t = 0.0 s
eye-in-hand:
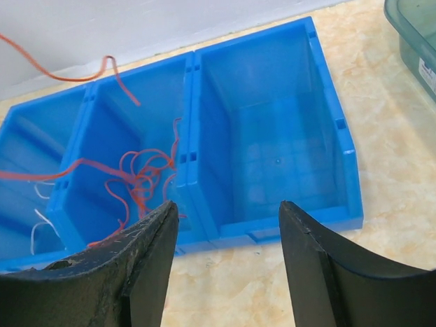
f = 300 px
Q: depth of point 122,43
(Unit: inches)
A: 25.9 in.
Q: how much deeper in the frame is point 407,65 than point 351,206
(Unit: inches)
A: 5.2 in.
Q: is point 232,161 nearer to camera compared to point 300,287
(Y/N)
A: N.
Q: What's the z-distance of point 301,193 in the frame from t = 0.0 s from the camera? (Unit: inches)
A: 14.1 in.
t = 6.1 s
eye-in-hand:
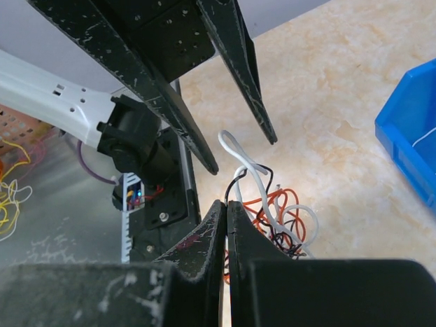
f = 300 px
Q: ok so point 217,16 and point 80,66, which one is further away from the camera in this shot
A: Point 80,66.
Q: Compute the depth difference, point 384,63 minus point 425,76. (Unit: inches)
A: 6.4 in.
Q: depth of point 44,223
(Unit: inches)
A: 22.9 in.
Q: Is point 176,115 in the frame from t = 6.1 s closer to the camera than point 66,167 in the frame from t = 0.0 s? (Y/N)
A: Y.
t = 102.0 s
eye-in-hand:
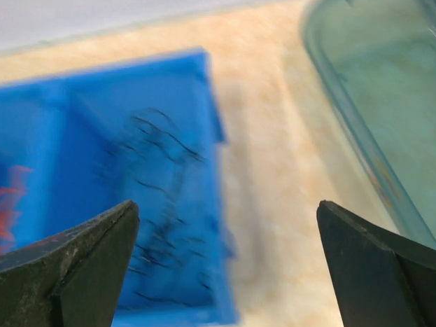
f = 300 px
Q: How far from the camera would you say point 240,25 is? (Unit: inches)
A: 18.1 in.
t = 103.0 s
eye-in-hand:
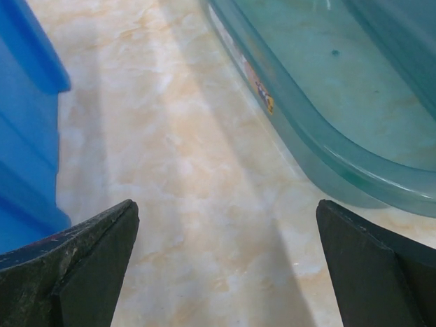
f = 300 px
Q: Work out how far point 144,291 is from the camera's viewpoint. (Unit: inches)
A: 7.3 in.
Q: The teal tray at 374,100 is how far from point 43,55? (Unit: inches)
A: 10.7 in.
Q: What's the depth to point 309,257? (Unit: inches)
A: 7.6 in.
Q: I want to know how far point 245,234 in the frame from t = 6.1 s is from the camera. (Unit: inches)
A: 3.8 in.
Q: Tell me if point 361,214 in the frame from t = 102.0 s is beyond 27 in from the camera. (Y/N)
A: N.
